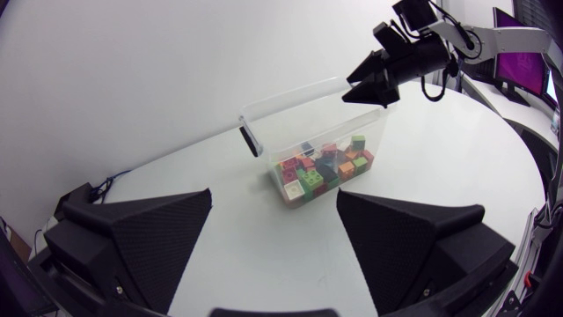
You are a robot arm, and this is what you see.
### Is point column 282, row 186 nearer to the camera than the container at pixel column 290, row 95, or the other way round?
Point column 282, row 186

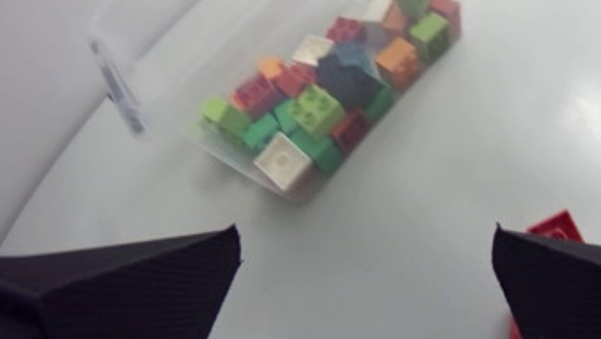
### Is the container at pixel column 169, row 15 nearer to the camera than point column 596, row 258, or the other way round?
Point column 596, row 258

